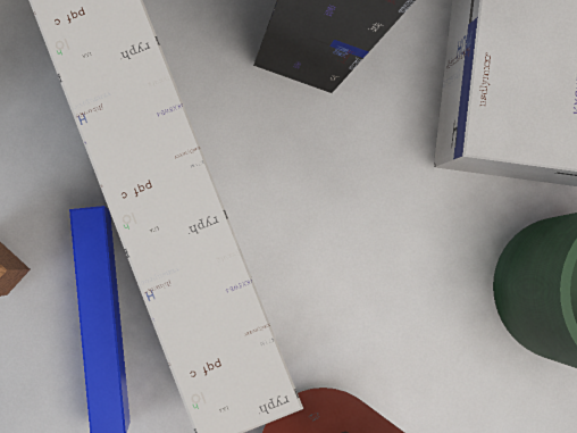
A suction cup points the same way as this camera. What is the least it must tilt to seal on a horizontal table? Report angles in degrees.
Approx. 6 deg
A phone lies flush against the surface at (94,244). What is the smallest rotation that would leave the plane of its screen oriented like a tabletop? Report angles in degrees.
Approx. 0 deg
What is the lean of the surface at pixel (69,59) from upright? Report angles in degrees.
Approx. 90 deg
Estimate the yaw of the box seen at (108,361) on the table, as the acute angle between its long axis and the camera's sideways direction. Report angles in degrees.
Approx. 84 deg
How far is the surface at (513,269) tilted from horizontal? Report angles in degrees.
Approx. 89 deg
